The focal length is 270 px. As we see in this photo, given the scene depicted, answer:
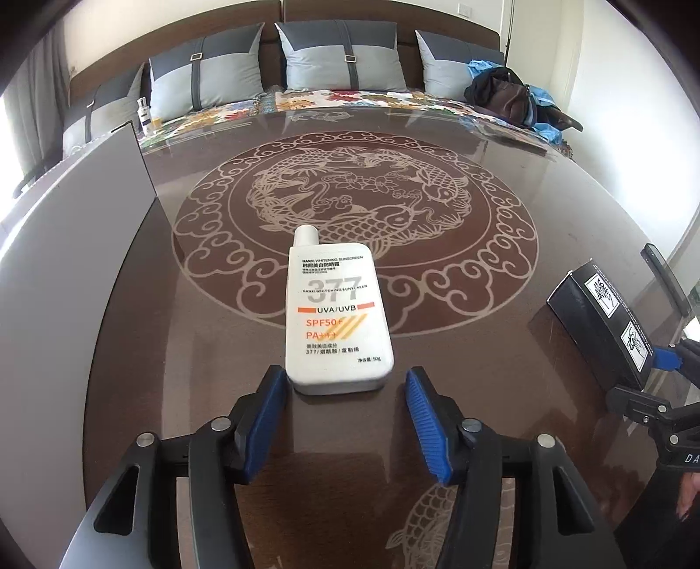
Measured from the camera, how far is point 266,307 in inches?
6.00

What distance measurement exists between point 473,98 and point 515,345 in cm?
134.7

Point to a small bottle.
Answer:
[143,115]

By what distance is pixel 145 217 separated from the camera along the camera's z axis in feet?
0.710

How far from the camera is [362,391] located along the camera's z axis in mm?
125

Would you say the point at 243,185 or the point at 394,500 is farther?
the point at 243,185

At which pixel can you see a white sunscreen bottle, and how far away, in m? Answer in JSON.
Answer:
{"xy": [335, 315], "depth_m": 0.128}

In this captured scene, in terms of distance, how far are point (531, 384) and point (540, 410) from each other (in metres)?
0.017

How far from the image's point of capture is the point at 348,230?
19.5cm

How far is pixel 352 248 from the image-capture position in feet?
0.510

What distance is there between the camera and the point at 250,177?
250 millimetres

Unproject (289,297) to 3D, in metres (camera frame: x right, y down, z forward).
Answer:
(-0.027, -0.003, 0.137)

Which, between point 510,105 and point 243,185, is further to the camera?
point 510,105

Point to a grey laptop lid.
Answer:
[75, 245]

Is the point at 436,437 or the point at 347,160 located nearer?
the point at 436,437

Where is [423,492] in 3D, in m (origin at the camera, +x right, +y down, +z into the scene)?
(0.036, 0.084, 0.095)

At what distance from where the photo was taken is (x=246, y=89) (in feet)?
2.707

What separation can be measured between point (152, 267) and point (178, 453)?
6.48 inches

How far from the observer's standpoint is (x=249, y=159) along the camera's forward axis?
280mm

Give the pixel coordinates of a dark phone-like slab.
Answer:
(665,276)

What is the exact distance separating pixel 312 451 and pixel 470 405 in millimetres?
81

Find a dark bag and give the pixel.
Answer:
[510,96]
